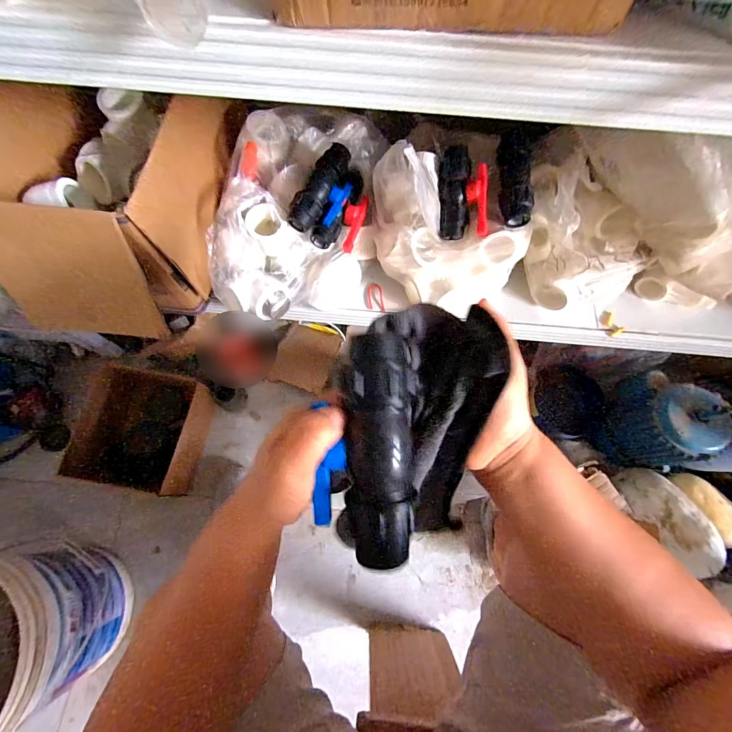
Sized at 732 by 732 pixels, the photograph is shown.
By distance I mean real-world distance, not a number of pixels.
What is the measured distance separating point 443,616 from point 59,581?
68.1 centimetres

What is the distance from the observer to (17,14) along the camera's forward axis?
0.26 meters

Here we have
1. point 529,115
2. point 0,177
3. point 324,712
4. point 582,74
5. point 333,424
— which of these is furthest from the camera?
point 0,177

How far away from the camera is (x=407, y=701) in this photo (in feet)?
1.65

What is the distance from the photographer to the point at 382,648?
597 mm

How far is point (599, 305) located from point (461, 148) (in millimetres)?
387

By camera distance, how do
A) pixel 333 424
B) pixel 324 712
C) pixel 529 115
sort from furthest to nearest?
pixel 324 712
pixel 529 115
pixel 333 424

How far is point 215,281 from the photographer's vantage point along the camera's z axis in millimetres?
560

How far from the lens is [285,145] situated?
57.2 centimetres

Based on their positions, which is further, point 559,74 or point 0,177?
point 0,177

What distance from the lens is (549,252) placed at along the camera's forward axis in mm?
573

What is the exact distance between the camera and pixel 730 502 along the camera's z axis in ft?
2.39

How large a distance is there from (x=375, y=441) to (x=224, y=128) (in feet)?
2.06

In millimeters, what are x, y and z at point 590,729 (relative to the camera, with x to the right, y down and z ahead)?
(171, 277, 265)

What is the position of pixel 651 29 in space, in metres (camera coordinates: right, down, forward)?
(0.230, -0.271, 0.281)

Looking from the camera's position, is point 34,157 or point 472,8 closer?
point 472,8

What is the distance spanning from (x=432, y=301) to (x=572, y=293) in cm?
24.3

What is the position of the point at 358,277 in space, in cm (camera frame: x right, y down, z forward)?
(-1.4, -16.0, 63.2)

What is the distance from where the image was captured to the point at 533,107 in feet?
0.95

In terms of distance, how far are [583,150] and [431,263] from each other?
267 mm

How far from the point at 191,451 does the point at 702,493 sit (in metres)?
1.07

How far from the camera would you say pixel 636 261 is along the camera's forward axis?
58.1 centimetres

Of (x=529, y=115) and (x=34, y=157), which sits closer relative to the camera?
(x=529, y=115)
